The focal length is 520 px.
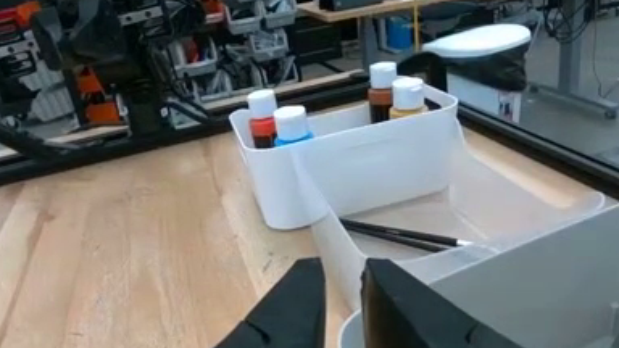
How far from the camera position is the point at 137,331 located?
329 mm

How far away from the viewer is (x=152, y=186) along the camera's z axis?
20.66 inches

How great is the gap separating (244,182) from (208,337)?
0.210 m

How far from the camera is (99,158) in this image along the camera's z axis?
60.9 centimetres

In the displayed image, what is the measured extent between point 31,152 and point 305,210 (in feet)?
1.299

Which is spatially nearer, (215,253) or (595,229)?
(595,229)

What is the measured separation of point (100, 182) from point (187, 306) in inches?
10.13

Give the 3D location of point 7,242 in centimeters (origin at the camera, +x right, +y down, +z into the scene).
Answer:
(-27.0, 6.1, 45.4)

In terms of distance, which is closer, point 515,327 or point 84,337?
point 515,327

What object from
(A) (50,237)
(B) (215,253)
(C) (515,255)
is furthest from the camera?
(A) (50,237)

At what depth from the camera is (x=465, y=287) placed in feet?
0.803

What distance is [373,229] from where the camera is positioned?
1.356 feet

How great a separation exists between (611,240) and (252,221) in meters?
0.259

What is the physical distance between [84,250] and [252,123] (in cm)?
17.6

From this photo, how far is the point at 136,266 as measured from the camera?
1.292ft

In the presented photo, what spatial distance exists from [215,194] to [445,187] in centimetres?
21.0

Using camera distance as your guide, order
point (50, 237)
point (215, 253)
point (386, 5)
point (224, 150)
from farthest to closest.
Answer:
1. point (386, 5)
2. point (224, 150)
3. point (50, 237)
4. point (215, 253)

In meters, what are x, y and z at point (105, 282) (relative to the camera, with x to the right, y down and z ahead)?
(-0.151, 0.081, 0.380)

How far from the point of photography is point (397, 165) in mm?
462

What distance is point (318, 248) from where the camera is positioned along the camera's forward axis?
0.391 metres

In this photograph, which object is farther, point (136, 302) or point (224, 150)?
point (224, 150)

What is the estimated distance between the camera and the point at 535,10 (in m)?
2.847

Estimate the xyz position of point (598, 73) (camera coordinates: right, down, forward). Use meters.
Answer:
(1.476, -0.514, 2.732)
